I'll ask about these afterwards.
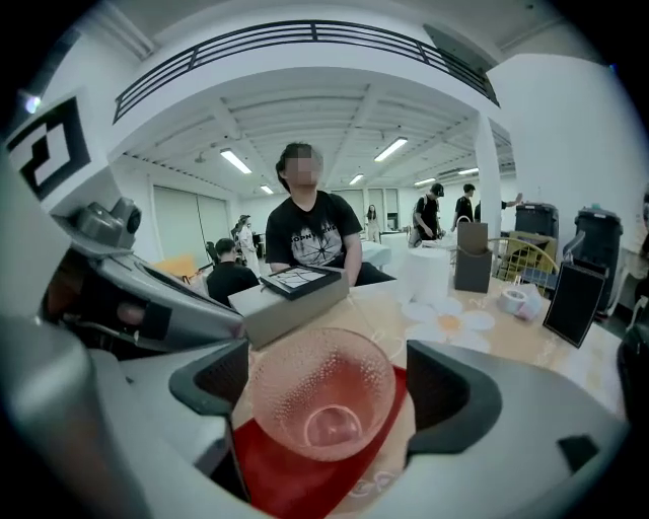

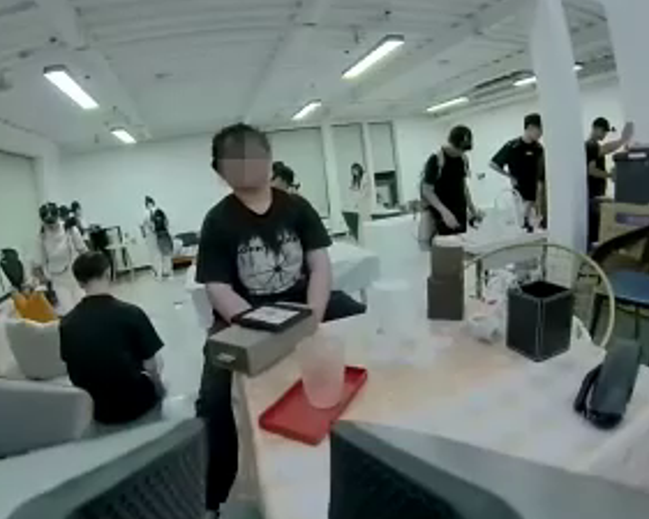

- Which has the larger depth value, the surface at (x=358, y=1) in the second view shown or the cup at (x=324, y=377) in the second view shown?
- My answer is the surface at (x=358, y=1) in the second view shown.
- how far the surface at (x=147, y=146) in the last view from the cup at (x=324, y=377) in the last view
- Approximately 17.4 ft.
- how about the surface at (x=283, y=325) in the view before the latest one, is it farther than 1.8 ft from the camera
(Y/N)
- N
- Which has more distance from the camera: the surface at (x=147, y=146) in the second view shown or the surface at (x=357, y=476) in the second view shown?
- The surface at (x=147, y=146) in the second view shown is the more distant one.
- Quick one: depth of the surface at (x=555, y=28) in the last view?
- 6.8 ft, roughly.
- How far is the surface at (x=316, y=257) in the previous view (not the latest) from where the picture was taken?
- 2.4 ft, roughly.
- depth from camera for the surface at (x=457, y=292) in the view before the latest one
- It's roughly 0.9 ft from the lens.
